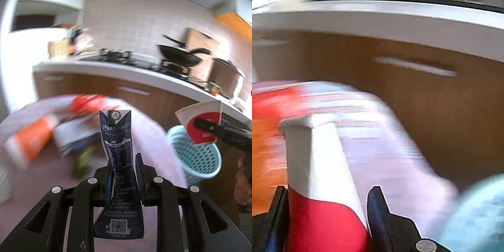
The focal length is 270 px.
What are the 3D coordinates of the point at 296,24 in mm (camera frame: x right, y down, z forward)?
(-188, -247, 598)

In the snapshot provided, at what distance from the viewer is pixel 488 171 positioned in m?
0.50

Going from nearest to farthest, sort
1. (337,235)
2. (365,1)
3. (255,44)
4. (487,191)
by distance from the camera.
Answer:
(337,235), (487,191), (365,1), (255,44)

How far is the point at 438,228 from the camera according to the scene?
286 millimetres

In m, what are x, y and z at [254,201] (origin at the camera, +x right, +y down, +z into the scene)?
(-0.125, 0.079, 0.250)

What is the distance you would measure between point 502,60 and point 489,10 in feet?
0.37

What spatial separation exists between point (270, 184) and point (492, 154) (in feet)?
1.29

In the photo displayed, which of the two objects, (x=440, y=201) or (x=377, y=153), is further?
(x=377, y=153)

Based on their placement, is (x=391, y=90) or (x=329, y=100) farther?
(x=391, y=90)

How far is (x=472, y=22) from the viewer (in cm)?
35.7

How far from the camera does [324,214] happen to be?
82 millimetres

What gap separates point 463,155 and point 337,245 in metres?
0.48

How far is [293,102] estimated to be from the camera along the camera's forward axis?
364 millimetres

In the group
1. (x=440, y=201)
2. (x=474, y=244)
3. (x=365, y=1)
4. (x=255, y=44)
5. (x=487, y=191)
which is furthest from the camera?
(x=255, y=44)

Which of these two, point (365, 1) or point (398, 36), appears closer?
point (398, 36)

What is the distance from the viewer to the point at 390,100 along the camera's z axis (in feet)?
1.88

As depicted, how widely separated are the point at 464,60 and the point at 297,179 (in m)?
0.39

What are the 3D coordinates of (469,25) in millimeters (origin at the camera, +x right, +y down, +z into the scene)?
(138, -143, 360)

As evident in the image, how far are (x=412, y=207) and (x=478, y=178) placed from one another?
308 millimetres

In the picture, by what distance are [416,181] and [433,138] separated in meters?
0.27

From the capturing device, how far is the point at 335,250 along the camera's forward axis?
0.265 feet

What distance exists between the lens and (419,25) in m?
0.41

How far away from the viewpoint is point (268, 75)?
0.85 m
